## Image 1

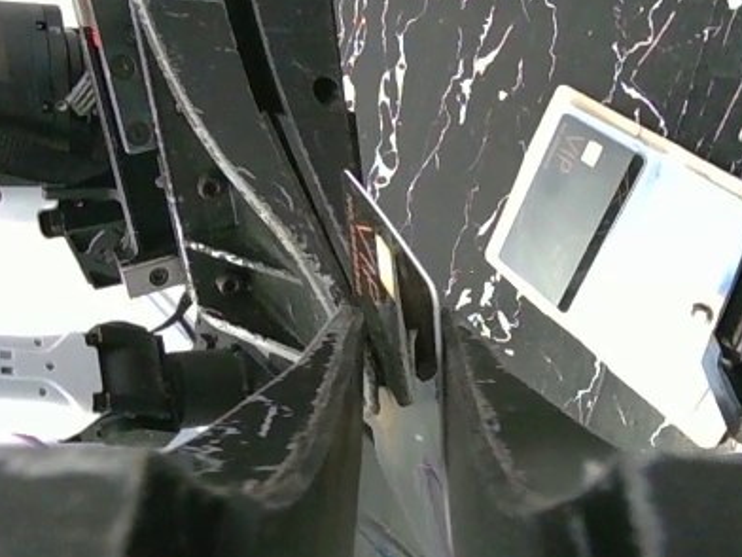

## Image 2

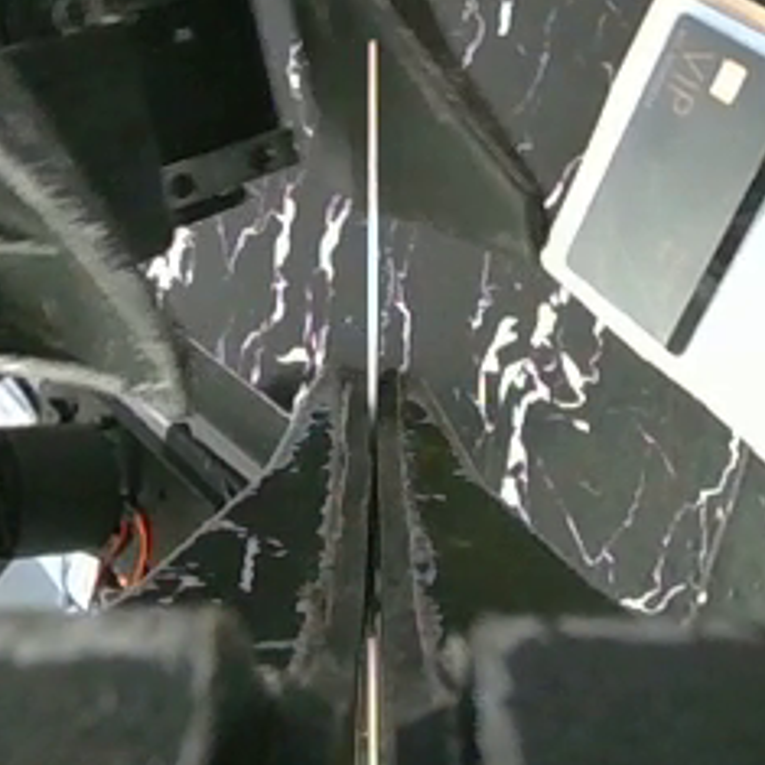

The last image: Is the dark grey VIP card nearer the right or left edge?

right

